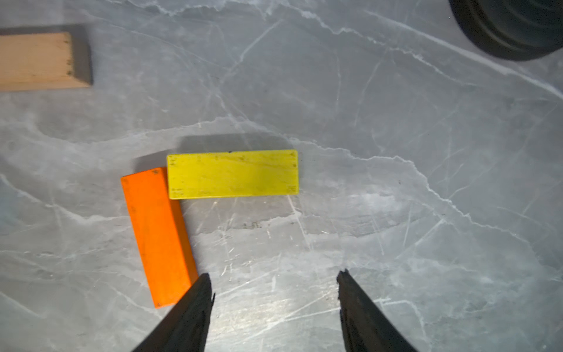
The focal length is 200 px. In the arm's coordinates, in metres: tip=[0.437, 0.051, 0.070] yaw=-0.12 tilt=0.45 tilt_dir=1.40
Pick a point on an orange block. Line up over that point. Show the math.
Orange block: at (157, 219)
Where the gripper would land: (275, 240)
Error right in the image ≈ -0.082 m
Error up in the image ≈ 0.018 m
Image right, in the arm's axes = (cos(yaw), sin(yaw)) = (cos(-0.12), sin(-0.12)) = (0.993, -0.120)
Image up, in the arm's axes = (-sin(yaw), cos(yaw)) = (0.120, 0.993)
Move = error right × image right + error up × image up = -0.082 × (0.993, -0.120) + 0.018 × (0.120, 0.993) = (-0.079, 0.028) m
Target = tip + move = (0.437, 0.051) + (-0.079, 0.028) = (0.358, 0.079) m
Length of the move = √((-0.079)² + 0.028²) = 0.084 m
Lined up already (within 0.02 m)? 0.084 ≥ 0.02, so no
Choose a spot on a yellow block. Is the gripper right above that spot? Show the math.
Yellow block: at (262, 172)
Where the gripper would land: (275, 240)
Error right in the image ≈ -0.009 m
Error up in the image ≈ 0.049 m
Image right, in the arm's axes = (cos(yaw), sin(yaw)) = (cos(-0.12), sin(-0.12)) = (0.993, -0.120)
Image up, in the arm's axes = (-sin(yaw), cos(yaw)) = (0.120, 0.993)
Move = error right × image right + error up × image up = -0.009 × (0.993, -0.120) + 0.049 × (0.120, 0.993) = (-0.003, 0.050) m
Target = tip + move = (0.437, 0.051) + (-0.003, 0.050) = (0.434, 0.101) m
Length of the move = √((-0.003)² + 0.050²) = 0.050 m
Lined up (within 0.02 m)? 0.050 ≥ 0.02, so no
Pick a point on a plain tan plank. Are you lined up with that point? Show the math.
Plain tan plank: at (45, 60)
Where the gripper would land: (275, 240)
Error right in the image ≈ -0.155 m
Error up in the image ≈ 0.118 m
Image right, in the arm's axes = (cos(yaw), sin(yaw)) = (cos(-0.12), sin(-0.12)) = (0.993, -0.120)
Image up, in the arm's axes = (-sin(yaw), cos(yaw)) = (0.120, 0.993)
Move = error right × image right + error up × image up = -0.155 × (0.993, -0.120) + 0.118 × (0.120, 0.993) = (-0.140, 0.136) m
Target = tip + move = (0.437, 0.051) + (-0.140, 0.136) = (0.297, 0.187) m
Length of the move = √((-0.140)² + 0.136²) = 0.195 m
Lined up (within 0.02 m)? 0.195 ≥ 0.02, so no
